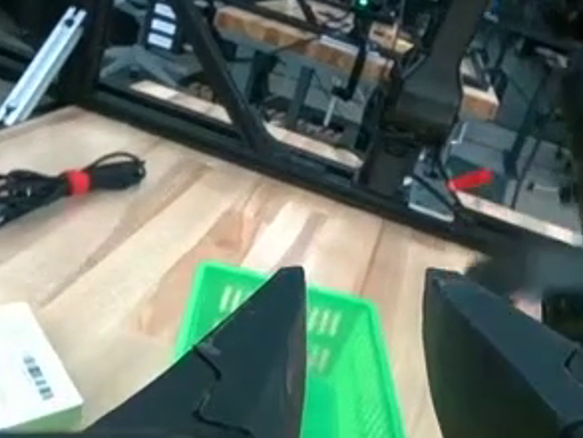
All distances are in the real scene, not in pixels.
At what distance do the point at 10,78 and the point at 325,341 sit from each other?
53.8 centimetres

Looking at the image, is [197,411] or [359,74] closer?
[197,411]

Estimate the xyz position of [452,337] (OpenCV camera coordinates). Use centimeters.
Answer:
(2.3, 1.6, 9.0)

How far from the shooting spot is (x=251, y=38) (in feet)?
5.507

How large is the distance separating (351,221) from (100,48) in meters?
0.335

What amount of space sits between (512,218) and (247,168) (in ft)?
1.090

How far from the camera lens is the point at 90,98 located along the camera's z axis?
72.9 cm

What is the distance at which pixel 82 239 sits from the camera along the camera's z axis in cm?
48.8

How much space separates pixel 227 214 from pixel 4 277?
0.220m

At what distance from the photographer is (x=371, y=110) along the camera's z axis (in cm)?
69.5

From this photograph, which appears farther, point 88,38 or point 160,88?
point 160,88

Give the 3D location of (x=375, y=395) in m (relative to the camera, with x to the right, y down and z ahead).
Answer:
(0.044, 0.092, 0.341)

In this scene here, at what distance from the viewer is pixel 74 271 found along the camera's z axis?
449 millimetres

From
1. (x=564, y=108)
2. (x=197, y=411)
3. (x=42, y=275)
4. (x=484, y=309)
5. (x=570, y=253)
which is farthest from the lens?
(x=42, y=275)

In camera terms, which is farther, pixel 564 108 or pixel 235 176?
pixel 235 176

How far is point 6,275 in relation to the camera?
1.388ft

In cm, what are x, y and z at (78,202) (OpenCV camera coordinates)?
(-17.4, -1.4, 53.7)

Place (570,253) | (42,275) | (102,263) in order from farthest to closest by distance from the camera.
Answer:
1. (102,263)
2. (42,275)
3. (570,253)

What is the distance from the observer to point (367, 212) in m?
0.695

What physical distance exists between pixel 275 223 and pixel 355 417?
27.3 centimetres

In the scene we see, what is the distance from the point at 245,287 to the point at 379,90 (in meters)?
0.357

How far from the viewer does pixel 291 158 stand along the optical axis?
712 mm

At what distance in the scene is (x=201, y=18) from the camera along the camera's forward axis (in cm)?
68.2
